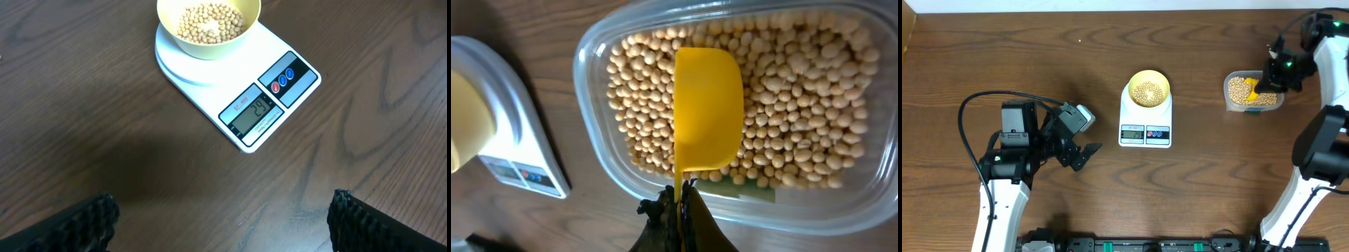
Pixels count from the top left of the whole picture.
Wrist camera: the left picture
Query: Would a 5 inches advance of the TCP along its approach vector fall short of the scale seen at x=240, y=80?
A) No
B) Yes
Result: B
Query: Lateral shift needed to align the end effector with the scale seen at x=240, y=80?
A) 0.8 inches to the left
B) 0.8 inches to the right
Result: B
